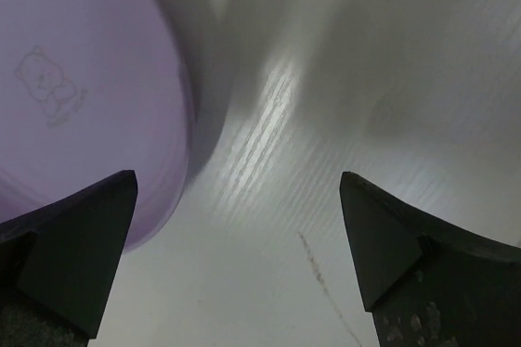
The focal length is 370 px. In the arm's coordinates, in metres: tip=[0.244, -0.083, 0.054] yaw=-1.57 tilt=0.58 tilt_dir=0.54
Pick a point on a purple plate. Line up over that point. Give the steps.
Purple plate: pixel (68, 84)
Spot straight below the gripper: (263, 146)
Error right in the picture ≈ -0.110 m
Error up in the picture ≈ 0.024 m
Picture right, in the arm's axes = (cos(yaw), sin(yaw)) = (cos(-1.57), sin(-1.57)) = (0.001, -1.000)
Picture up, in the arm's axes = (-sin(yaw), cos(yaw)) = (1.000, 0.001)
Move = error right × picture right + error up × picture up = -0.110 × (0.001, -1.000) + 0.024 × (1.000, 0.001) = (0.024, 0.110) m
Goal = tip + move = (0.244, -0.083) + (0.024, 0.110) = (0.268, 0.027) m
Distance to move = √(0.024² + 0.110²) = 0.113 m
Lined up already (within 0.02 m)? 0.113 ≥ 0.02, so no
